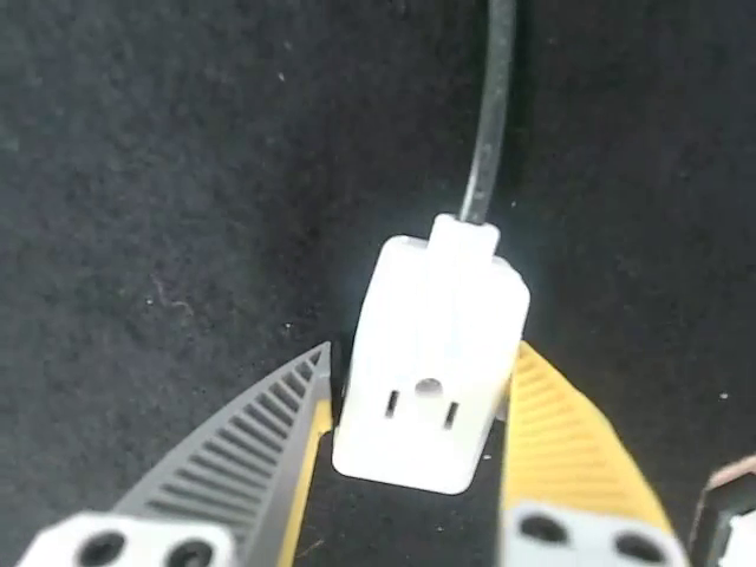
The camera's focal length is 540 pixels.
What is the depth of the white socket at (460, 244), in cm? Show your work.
Real span: about 8.9 cm
Edge pixels: (400, 484), (512, 38)
Span in pixels = sqrt((512 - 400)^2 + (484 - 38)^2) = 460 px
Distance = focal length * real span / span in pixels = 540 * 8.9 / 460 = 10.4 cm
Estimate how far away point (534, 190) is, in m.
0.108
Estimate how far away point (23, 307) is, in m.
0.118
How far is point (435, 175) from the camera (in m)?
0.107
